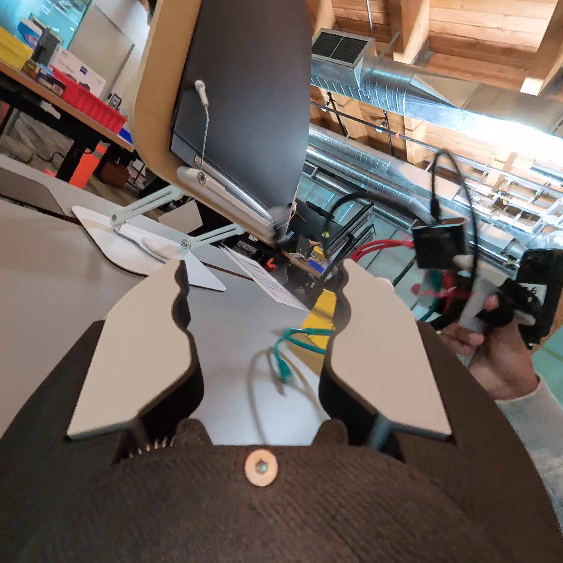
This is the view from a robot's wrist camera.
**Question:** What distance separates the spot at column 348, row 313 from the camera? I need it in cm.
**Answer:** Around 9.4 cm.

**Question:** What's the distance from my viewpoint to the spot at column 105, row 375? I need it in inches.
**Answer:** It's 2.7 in away.

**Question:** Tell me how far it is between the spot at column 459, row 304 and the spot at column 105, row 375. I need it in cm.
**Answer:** My estimate is 36.5 cm.

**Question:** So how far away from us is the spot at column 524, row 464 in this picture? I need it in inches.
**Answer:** The depth is 2.3 in.

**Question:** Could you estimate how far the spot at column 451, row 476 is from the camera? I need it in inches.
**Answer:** Close to 2.1 in.

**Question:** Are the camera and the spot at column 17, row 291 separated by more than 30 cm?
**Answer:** no

